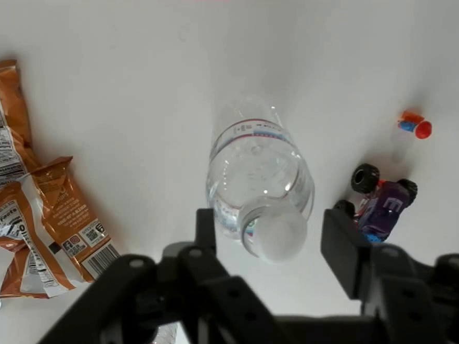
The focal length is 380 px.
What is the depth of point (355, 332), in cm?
9.2
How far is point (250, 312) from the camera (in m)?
0.090
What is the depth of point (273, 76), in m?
0.329
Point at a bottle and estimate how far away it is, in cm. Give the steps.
Position in the image: (259, 187)
Endpoints: (208, 172), (313, 185)
Span in the image = sqrt((313 - 208)^2 + (185 - 172)^2) = 106 px
Physical span: about 6.2 cm
Distance = focal length * physical span / span in the image = 380 * 6.2 / 106 = 22.2 cm
